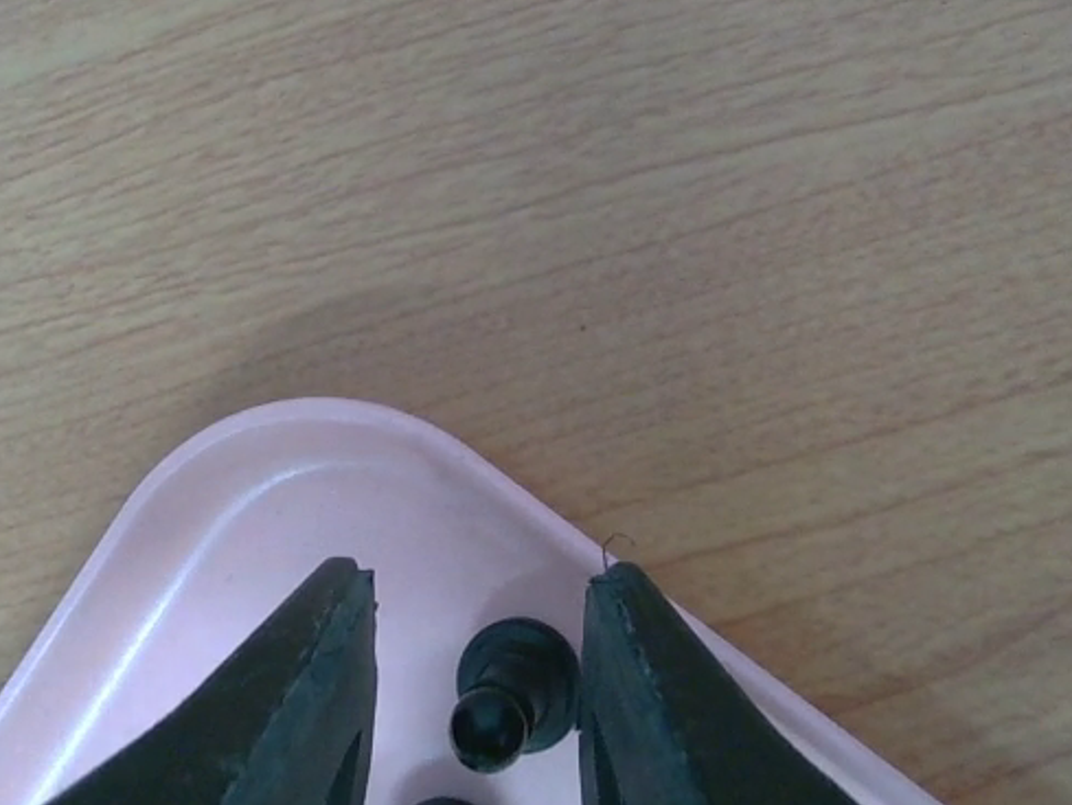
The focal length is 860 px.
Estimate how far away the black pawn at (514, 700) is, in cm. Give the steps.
Physical span ≈ 1.6 cm
Opposite edges: (514, 619), (514, 760)
Span in the image = 760 - 619 = 141 px
Depth = focal length × physical span / span in the image = 860 × 1.6 / 141 = 9.8 cm
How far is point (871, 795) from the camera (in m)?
0.092
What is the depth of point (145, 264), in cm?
13.5
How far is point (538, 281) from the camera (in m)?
0.118
